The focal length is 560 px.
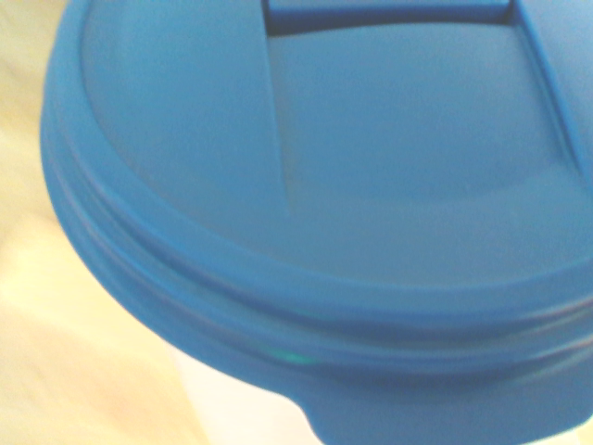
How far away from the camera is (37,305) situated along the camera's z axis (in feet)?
1.145

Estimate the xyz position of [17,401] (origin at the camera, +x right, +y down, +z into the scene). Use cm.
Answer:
(-16.4, 10.8, 33.1)

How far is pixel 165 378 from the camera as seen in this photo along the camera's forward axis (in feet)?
1.146

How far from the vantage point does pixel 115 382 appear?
1.128 ft

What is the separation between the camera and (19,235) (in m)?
0.361

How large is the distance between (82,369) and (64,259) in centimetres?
7.0

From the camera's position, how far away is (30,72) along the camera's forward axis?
397mm

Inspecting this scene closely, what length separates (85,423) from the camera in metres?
0.334

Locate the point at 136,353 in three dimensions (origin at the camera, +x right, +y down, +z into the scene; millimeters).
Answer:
(-100, 85, 350)

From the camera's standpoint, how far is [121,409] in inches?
13.39

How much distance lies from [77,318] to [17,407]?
0.059 m

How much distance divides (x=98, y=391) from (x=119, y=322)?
4.2 centimetres

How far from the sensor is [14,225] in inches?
14.28

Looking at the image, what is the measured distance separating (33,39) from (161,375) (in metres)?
0.256

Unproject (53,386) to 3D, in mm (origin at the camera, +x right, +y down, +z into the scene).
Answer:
(-145, 101, 337)

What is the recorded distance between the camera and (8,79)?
1.286 feet
